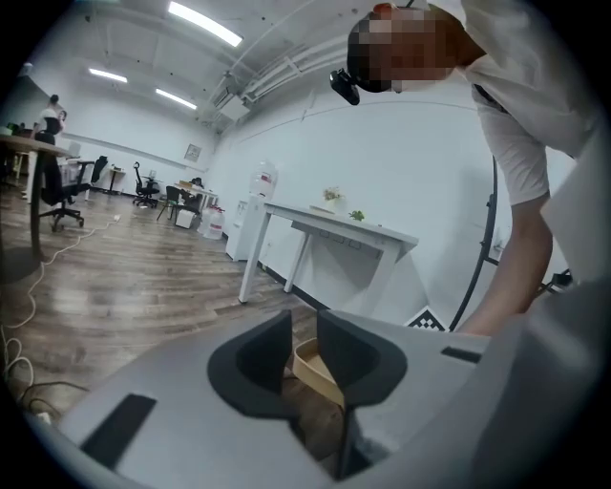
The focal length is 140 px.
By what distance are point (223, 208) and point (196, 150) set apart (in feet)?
10.70

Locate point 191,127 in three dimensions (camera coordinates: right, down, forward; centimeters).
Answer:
(-364.3, -373.1, 323.6)

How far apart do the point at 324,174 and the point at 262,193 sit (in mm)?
822

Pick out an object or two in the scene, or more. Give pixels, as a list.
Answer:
- container (312, 368)

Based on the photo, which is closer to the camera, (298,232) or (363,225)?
(363,225)

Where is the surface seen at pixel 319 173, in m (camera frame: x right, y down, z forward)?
(0.166, -0.699, 1.390)

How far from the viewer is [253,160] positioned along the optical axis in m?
2.26

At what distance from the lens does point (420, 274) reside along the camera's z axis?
2.627ft

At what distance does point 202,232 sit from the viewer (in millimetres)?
2219

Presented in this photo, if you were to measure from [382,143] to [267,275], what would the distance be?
69.06 inches

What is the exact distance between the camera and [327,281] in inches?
46.88

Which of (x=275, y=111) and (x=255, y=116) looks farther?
(x=255, y=116)

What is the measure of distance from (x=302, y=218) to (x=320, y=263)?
64.6 centimetres

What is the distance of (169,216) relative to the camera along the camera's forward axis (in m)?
2.44

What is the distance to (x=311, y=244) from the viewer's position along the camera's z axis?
1323 millimetres

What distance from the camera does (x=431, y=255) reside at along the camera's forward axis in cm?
77.3

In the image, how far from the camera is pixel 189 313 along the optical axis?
654 mm

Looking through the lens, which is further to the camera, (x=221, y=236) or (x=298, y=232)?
(x=221, y=236)
